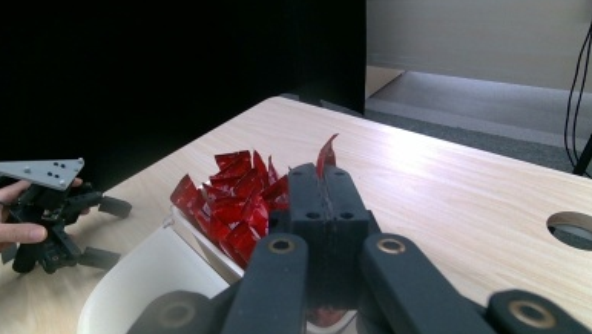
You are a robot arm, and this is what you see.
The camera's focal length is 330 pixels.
closest between the point at (263, 23) and the point at (118, 166):
The point at (118, 166).
distance from camera to the point at (404, 267):
6cm.
the point at (543, 147) depth (from camera):
150cm.
the point at (91, 265) distance from viewpoint:
39cm.
the point at (273, 17) z distance from camera:
154cm.
